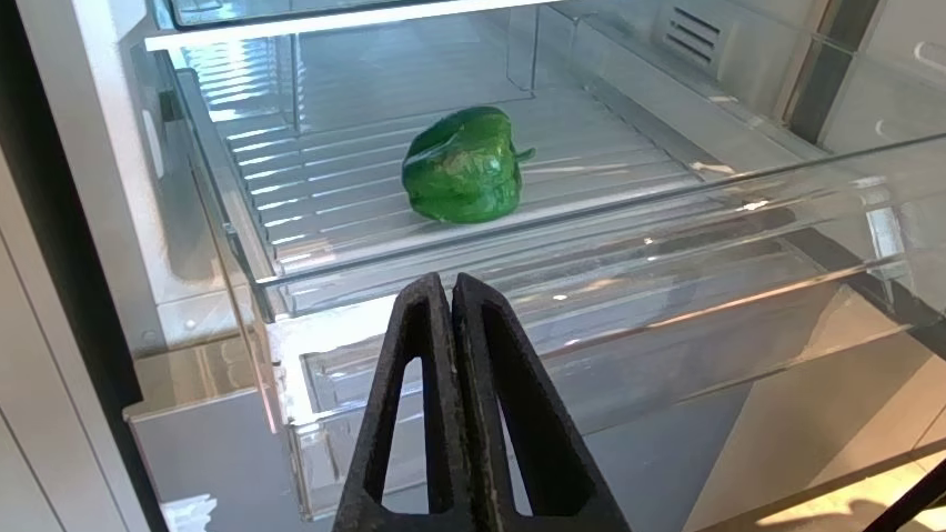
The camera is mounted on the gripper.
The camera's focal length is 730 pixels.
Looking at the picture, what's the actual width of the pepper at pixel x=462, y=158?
I'd say 8.4 cm.
